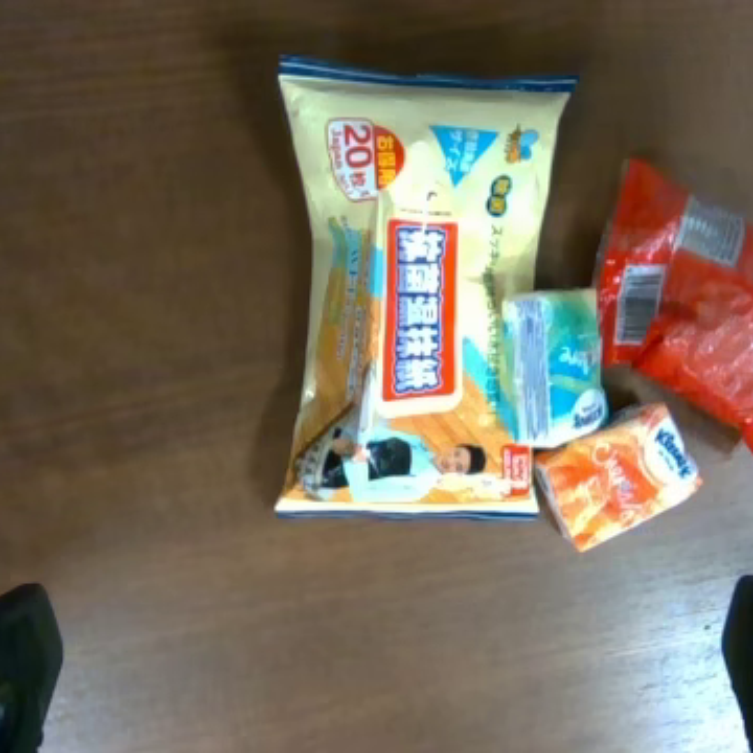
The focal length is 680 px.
What is the lateral distance, with direction, from the gripper tips to the green packet at pixel <551, 325>? [inches] Roughly is fine. Answer in a sentence. To be in line with the green packet at pixel <551, 325>, the fingertips should slide 3 inches right.
Is the yellow packet at pixel <421, 147> on the gripper's line, within 2 inches? yes
How far away does the green packet at pixel <551, 325> sit from the point where this was shot? [inches] Roughly is fine. Answer in a sentence. Seen from the camera, the green packet at pixel <551, 325> lies at a depth of 13 inches.
Along the approach direction, how far is the yellow packet at pixel <421, 147> past the fingertips? [inches] Roughly is fine. Answer in a sentence. The approach depth from the fingertips to the yellow packet at pixel <421, 147> is about 10 inches.
